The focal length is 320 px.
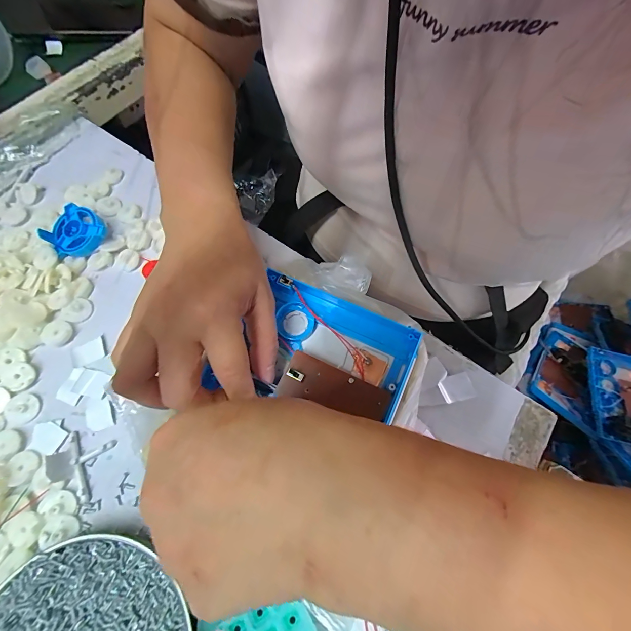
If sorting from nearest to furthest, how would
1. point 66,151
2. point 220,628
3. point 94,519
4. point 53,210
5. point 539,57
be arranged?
point 539,57 → point 220,628 → point 94,519 → point 53,210 → point 66,151

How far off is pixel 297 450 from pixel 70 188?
393mm

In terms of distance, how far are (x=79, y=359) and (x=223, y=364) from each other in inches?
7.00

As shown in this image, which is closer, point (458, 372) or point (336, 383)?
point (336, 383)

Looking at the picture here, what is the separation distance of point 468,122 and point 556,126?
4.3 centimetres

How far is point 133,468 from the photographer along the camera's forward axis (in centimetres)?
25.5

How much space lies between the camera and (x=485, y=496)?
0.094m

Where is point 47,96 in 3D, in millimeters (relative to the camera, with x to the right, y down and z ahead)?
(-333, -273, 397)

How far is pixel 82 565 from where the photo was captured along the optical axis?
0.214 meters

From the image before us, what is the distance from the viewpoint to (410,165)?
0.658 ft

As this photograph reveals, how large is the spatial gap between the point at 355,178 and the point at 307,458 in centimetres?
18.8

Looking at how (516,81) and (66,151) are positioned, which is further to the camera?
(66,151)

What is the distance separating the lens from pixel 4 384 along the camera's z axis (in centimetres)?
27.3

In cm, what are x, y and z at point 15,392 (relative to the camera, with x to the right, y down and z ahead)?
(-24.5, 6.3, 27.3)

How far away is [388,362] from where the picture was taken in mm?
244

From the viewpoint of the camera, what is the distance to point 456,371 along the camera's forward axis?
0.900 ft

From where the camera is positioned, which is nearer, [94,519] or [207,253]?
[207,253]

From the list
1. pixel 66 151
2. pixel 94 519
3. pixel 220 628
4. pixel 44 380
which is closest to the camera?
pixel 220 628

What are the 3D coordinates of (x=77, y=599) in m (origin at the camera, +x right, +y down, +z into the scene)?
(-0.145, 0.174, 0.209)

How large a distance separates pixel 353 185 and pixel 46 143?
0.387m

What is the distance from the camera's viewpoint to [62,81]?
1.333 feet

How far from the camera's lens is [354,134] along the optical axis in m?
0.204

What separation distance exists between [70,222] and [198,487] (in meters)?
0.315
